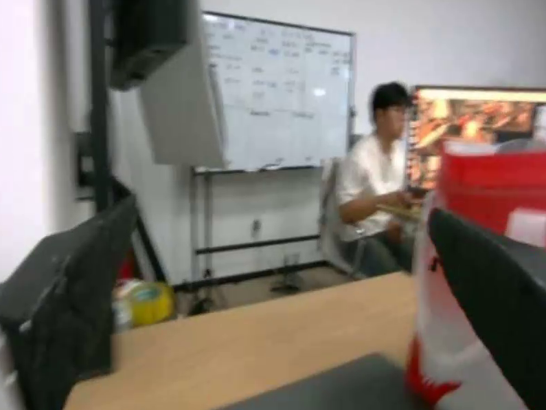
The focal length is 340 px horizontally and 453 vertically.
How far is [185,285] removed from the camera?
9.504 ft

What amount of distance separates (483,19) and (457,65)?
0.554m

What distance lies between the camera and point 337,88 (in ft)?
10.303

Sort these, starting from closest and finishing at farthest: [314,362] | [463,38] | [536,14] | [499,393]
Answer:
[499,393]
[314,362]
[463,38]
[536,14]

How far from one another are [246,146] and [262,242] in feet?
2.382

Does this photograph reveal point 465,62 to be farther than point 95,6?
Yes

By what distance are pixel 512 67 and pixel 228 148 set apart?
3863 mm

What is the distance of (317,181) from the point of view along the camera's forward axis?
3.424 meters

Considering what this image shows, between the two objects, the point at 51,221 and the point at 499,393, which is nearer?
the point at 499,393

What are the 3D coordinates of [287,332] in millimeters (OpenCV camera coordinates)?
(27, 186, 649)

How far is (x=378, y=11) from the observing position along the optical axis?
3.318m

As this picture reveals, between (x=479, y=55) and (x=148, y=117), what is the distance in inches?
156.97

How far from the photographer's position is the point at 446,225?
0.110m

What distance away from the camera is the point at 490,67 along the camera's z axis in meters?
4.153

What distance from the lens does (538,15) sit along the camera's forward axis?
4.410 metres

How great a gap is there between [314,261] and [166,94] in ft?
7.395

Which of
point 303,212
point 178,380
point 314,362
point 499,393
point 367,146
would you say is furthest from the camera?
point 303,212

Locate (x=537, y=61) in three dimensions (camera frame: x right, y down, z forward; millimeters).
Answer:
(3455, -1406, 4518)

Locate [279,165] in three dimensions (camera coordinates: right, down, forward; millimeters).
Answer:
(57, -264, 2966)

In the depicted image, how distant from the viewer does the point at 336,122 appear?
10.521 ft

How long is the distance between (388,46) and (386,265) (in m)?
2.153

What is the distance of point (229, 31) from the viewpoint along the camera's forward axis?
2.579 metres

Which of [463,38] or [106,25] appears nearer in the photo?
[106,25]
